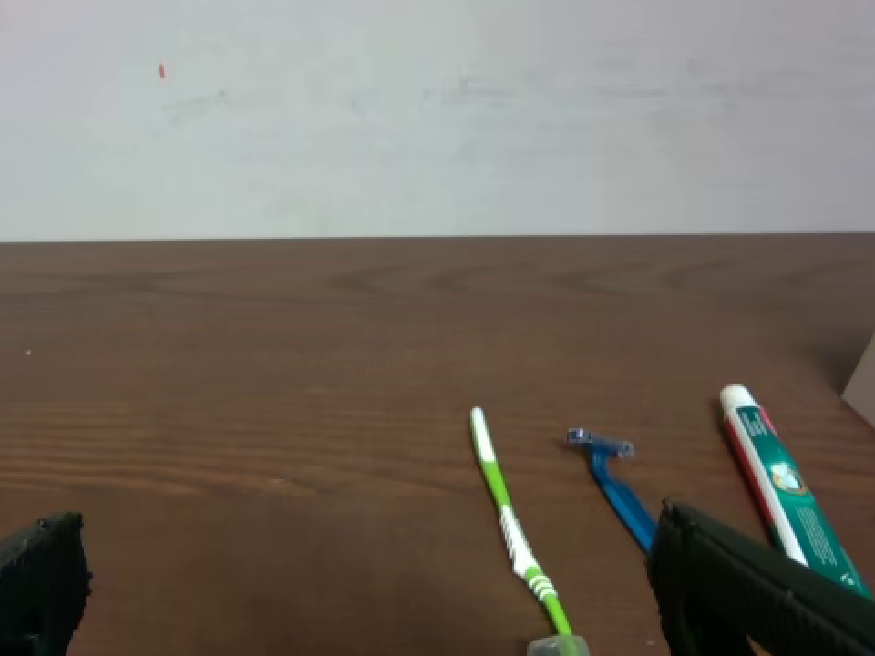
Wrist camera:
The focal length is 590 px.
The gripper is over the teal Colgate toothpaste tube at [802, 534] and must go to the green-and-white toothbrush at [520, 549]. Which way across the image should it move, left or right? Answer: left
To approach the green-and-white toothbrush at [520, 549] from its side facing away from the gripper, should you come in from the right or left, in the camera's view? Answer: right
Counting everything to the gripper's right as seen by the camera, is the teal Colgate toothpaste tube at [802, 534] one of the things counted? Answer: yes
